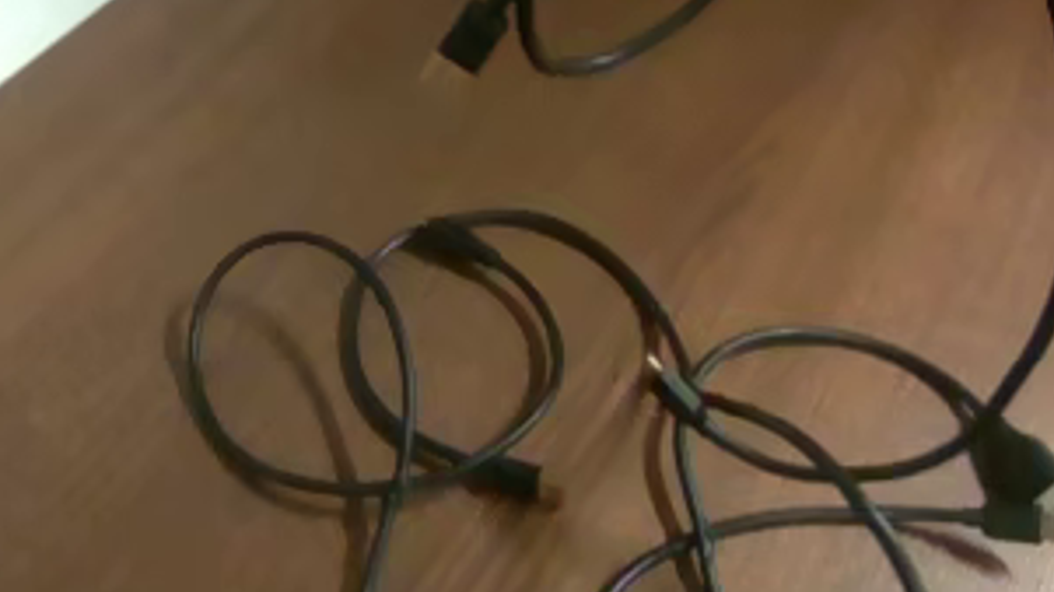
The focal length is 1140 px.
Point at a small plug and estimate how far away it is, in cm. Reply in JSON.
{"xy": [1034, 492], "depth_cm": 44.7}
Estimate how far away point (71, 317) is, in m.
0.557
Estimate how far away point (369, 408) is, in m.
0.508
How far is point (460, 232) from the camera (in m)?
0.571
